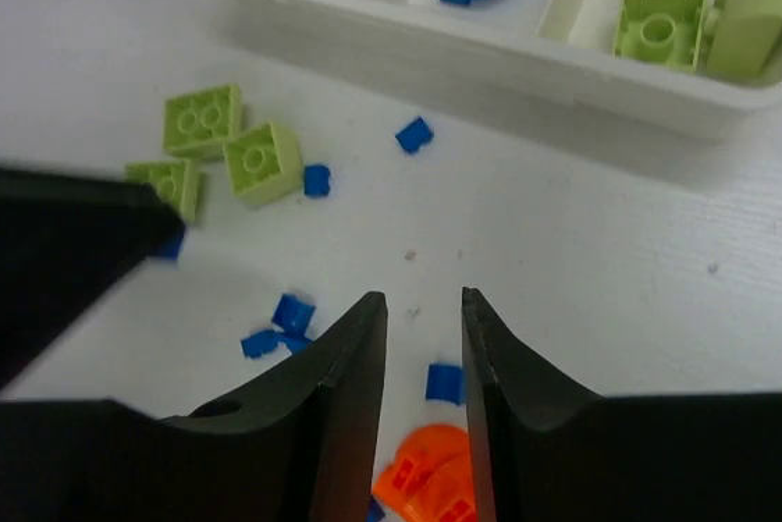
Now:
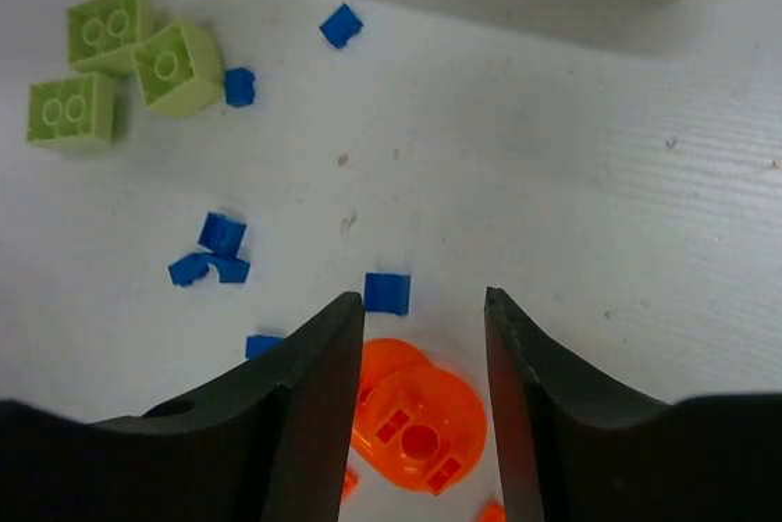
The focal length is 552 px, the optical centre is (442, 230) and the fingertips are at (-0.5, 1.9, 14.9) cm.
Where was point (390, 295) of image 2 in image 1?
[450, 385]
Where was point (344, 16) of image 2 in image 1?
[418, 126]
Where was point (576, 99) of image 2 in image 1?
[627, 221]
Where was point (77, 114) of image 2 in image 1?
[168, 194]
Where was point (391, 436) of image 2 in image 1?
out of view
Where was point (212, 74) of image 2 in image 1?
[293, 168]
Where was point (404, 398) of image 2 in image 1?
[465, 488]
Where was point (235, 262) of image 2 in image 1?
[304, 341]
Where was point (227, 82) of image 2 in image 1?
[306, 176]
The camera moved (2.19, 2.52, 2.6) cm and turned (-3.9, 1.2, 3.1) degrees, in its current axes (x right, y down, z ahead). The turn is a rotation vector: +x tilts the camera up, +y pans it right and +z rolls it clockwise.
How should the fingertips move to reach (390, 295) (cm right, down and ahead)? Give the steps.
Match in image 1: (450, 385)
Lens distortion: small
With the camera's turn undone = (450, 385) rotated by (3.9, -1.2, -3.1) degrees = (446, 345)
Parallax in x = 446 − 390 = 56 px
Pixels from centre = 446 − 442 = 4 px
Depth = (focal length × move right − pixels from centre × move ahead) ÷ parallax = (552 × 2.19 − 4 × 2.6) ÷ 56 = (1208.88 − 10.4) ÷ 56 = 1198.48 ÷ 56 = 21.4 cm
Right of the camera = (x − centre x) × depth ÷ focal length = (390 − 442) × 21.4 ÷ 552 = -2.0 cm
Down from the camera = (y − centre y) × depth ÷ focal length = (295 − 230) × 21.4 ÷ 552 = 2.5 cm
From the fingertips = (right, down, depth) − fingertips = (-2.0, 2.5, 21.4) − (-0.5, 1.9, 14.9) = (-1.5, 0.6, 6.5) cm
Between the fingers? no
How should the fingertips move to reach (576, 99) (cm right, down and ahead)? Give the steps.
Match in image 1: (627, 221)
Lens distortion: small
With the camera's turn undone = (627, 221) rotated by (3.9, -1.2, -3.1) degrees = (613, 174)
Parallax in y = 174 − 99 = 75 px
Pixels from centre = 174 − 230 = -56 px
Depth = (focal length × move down − pixels from centre × move ahead) ÷ parallax = (552 × 2.52 − (-56) × 2.6) ÷ 75 = (1391.04 − (-145.6)) ÷ 75 = 1536.64 ÷ 75 = 20.5 cm
Right of the camera = (x − centre x) × depth ÷ focal length = (576 − 442) × 20.5 ÷ 552 = 5.0 cm
Down from the camera = (y − centre y) × depth ÷ focal length = (99 − 230) × 20.5 ÷ 552 = -4.9 cm
From the fingertips = (right, down, depth) − fingertips = (5.0, -4.9, 20.5) − (-0.5, 1.9, 14.9) = (5.5, -6.8, 5.6) cm
Between the fingers? no
